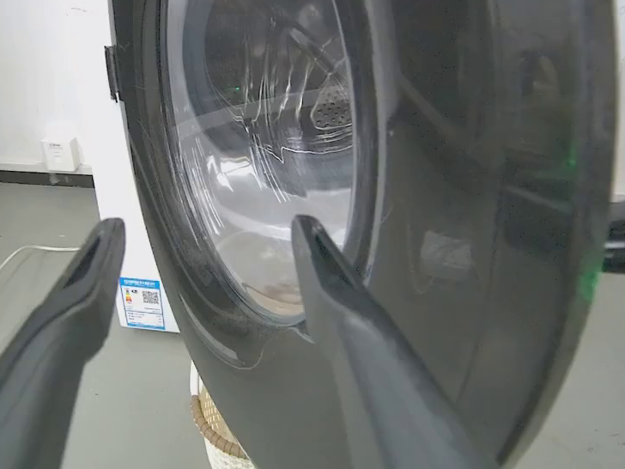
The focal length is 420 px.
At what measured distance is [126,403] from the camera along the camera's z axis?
61.3 cm

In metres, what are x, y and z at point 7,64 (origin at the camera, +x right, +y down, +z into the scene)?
(-0.804, -0.451, 0.933)

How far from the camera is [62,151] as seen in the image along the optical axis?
41.58 inches

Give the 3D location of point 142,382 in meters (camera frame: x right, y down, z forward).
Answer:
(-0.273, 0.240, 0.644)

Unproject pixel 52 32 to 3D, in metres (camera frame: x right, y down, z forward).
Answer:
(-0.643, -0.508, 0.899)

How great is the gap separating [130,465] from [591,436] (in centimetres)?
64.7

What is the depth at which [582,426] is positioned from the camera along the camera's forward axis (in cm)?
70.3

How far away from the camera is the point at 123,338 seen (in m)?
0.706

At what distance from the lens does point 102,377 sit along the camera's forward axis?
2.101ft

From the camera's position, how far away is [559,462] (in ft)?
2.126

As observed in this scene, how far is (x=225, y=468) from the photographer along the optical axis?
47.0 centimetres

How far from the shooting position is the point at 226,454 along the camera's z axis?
0.438m

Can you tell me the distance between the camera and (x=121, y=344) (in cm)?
69.7
